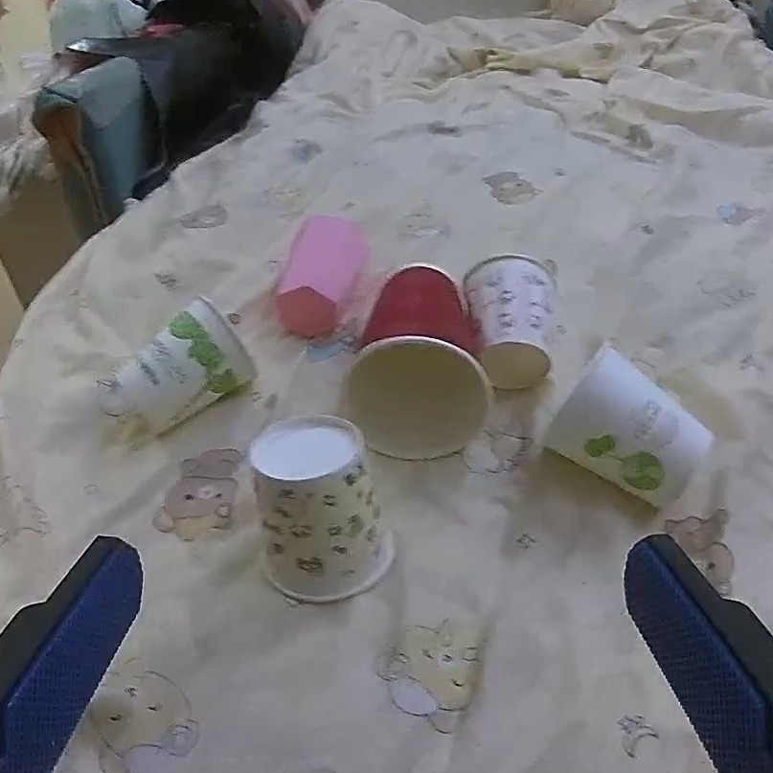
Does the width of the pink cup at (317,287) exceed 10 cm?
A) Yes
B) No
Answer: B) No
The yellow patterned cup at (320,513) is fixed in place. Closer to the camera or farther from it: which way does the pale patterned cup at (510,316) have to go to reach it?
A) farther
B) closer
Answer: B) closer
Depth from the camera, the yellow patterned cup at (320,513) as reference: is the pink cup at (317,287) farther or closer?
A) farther
B) closer
Answer: A) farther
With an aperture of 10 cm, is the gripper too narrow for the yellow patterned cup at (320,513)?
A) Yes
B) No
Answer: B) No
To bring the pink cup at (317,287) to the pale patterned cup at (510,316), should the robot move it toward the left or the right side of the image?
A) left
B) right
Answer: B) right
In this image, would the yellow patterned cup at (320,513) be right or left of the pale patterned cup at (510,316)?
A) left
B) right
Answer: A) left
Quick one: in the image, is the yellow patterned cup at (320,513) down or up from the pale patterned cup at (510,316)?
A) up
B) down
Answer: B) down
